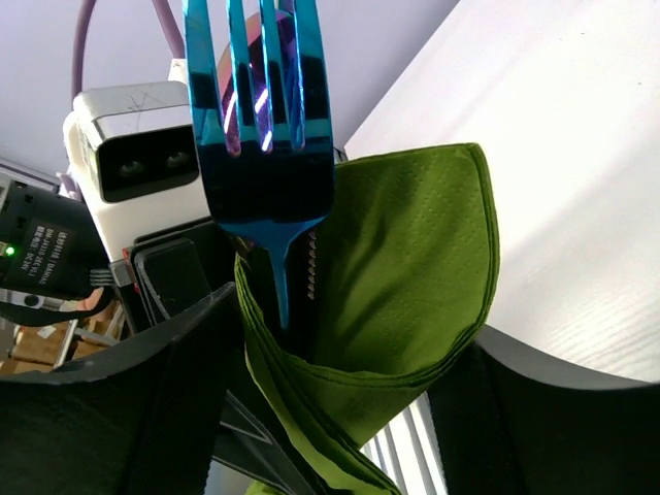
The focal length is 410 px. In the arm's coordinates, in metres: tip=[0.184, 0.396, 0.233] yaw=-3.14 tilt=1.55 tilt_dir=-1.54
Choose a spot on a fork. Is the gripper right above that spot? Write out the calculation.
Fork: at (266, 188)
Going straight down, the gripper lands at: (590, 404)
Error right in the image ≈ 0.043 m (measured in the arm's xy plane; from this camera angle, the point appears left of the landing spot)
Error up in the image ≈ -0.010 m (measured in the arm's xy plane; from this camera angle, the point appears above the landing spot)
Image right, in the arm's axes = (cos(yaw), sin(yaw)) = (cos(-3.14), sin(-3.14)) = (-1.000, -0.002)
Image up, in the arm's axes = (-sin(yaw), cos(yaw)) = (0.002, -1.000)
Move = error right * image right + error up * image up = 0.043 * (-1.000, -0.002) + (-0.010) * (0.002, -1.000) = (-0.043, 0.010) m
Target = tip + move = (0.184, 0.396) + (-0.043, 0.010) = (0.141, 0.406) m
Length of the move = sqrt((-0.043)^2 + 0.010^2) = 0.044 m
Lined up (within 0.02 m)? 0.044 >= 0.02, so no
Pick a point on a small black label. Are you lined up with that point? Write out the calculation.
Small black label: at (61, 253)
Going straight down, the gripper lands at: (590, 404)
Error right in the image ≈ -0.108 m
Error up in the image ≈ 0.042 m
Image right, in the arm's axes = (cos(yaw), sin(yaw)) = (cos(-3.14), sin(-3.14)) = (-1.000, -0.002)
Image up, in the arm's axes = (-sin(yaw), cos(yaw)) = (0.002, -1.000)
Move = error right * image right + error up * image up = -0.108 * (-1.000, -0.002) + 0.042 * (0.002, -1.000) = (0.108, -0.042) m
Target = tip + move = (0.184, 0.396) + (0.108, -0.042) = (0.292, 0.354) m
Length of the move = sqrt(0.108^2 + (-0.042)^2) = 0.116 m
Lined up (within 0.02 m)? 0.116 >= 0.02, so no
